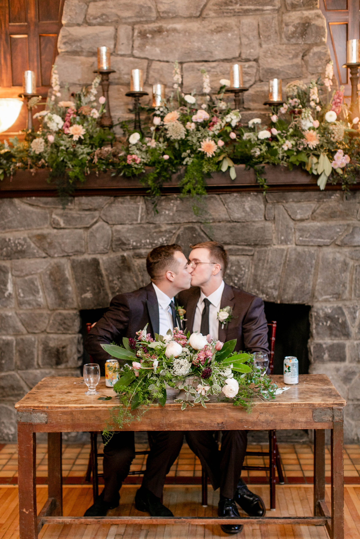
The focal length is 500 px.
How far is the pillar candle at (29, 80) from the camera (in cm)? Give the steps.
Opposite edges: (29, 70), (29, 94)
True size ≈ 16.5 cm
Size in pixels = 94 - 70 = 24 px
Distance = focal length · true size / size in pixels = 500 · 16.5 / 24 = 343.8 cm
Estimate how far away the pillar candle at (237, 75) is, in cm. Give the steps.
Opposite edges: (235, 63), (236, 88)
True size ≈ 16.1 cm
Size in pixels = √((236 - 235)² + (88 - 63)²) = 25 px
Distance = focal length · true size / size in pixels = 500 · 16.1 / 25 = 322.0 cm
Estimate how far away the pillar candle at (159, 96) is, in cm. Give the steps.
Opposite edges: (158, 83), (158, 106)
True size ≈ 15.6 cm
Size in pixels = 106 - 83 = 23 px
Distance = focal length · true size / size in pixels = 500 · 15.6 / 23 = 339.1 cm
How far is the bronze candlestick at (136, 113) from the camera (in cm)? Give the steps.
Opposite edges: (139, 90), (135, 130)
True size ≈ 27.5 cm
Size in pixels = √((139 - 135)² + (130 - 90)²) = 40 px
Distance = focal length · true size / size in pixels = 500 · 27.5 / 40 = 343.8 cm
